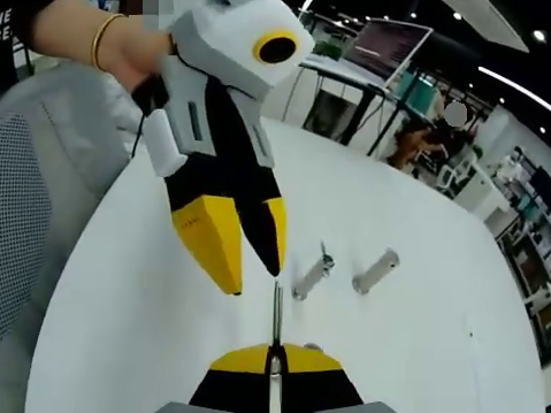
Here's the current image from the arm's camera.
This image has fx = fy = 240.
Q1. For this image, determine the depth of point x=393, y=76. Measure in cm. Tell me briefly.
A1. 50.5 cm, roughly.

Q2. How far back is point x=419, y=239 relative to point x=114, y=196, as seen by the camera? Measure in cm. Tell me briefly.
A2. 16.7 cm, approximately.

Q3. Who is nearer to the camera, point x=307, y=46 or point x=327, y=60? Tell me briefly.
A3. Going with point x=307, y=46.

